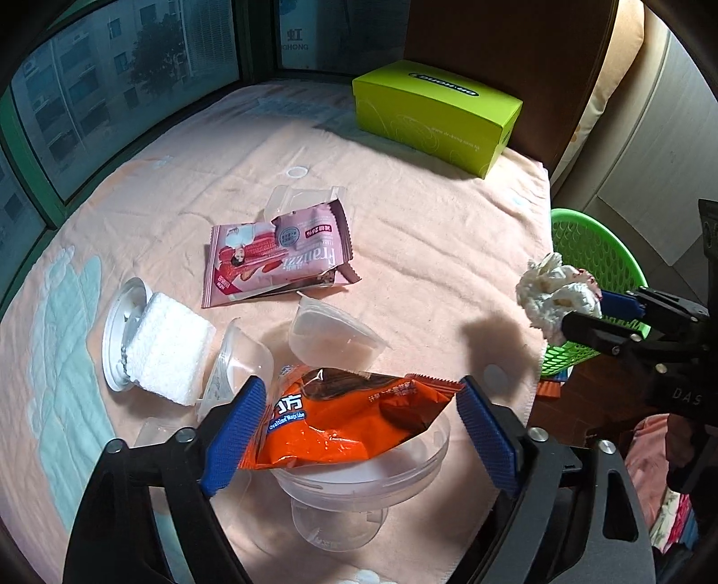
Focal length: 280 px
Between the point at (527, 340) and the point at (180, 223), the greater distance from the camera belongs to the point at (180, 223).
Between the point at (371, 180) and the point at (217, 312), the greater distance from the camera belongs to the point at (371, 180).
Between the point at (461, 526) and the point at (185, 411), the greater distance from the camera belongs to the point at (185, 411).
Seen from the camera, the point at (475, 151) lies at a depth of two hundred seventy-five millimetres.
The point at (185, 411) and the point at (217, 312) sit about eighty-four millimetres from each other.
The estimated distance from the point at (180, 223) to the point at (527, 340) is three hundred sixty-seven millimetres.
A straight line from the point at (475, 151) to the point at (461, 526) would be three hundred seventy-two millimetres long.
